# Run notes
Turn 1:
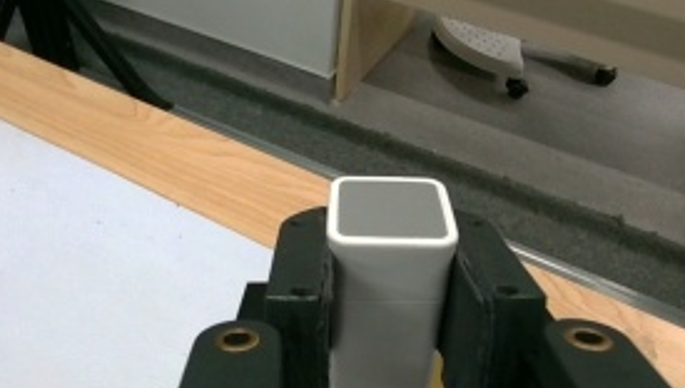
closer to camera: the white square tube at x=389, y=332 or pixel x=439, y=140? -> The white square tube at x=389, y=332
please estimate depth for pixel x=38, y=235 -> 1.1 ft
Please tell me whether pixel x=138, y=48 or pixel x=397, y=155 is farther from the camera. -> Pixel x=138, y=48
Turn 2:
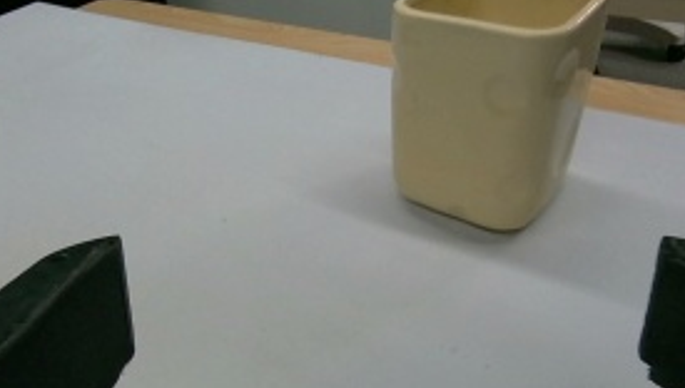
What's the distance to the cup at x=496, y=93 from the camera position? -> 0.8 ft
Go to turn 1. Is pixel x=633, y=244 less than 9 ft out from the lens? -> Yes
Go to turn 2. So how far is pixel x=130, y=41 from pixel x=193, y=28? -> 0.3 ft
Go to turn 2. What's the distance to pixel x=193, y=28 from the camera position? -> 2.0 ft
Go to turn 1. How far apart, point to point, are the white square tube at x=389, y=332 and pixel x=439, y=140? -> 4.8 ft
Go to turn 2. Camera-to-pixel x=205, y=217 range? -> 1.0 ft
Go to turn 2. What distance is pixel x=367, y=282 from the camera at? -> 0.9 ft
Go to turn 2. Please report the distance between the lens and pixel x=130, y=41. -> 1.8 ft
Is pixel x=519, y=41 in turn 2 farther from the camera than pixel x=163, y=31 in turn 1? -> No
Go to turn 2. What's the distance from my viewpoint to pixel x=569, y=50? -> 0.7 ft
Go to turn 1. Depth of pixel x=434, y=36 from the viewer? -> 6.3 ft
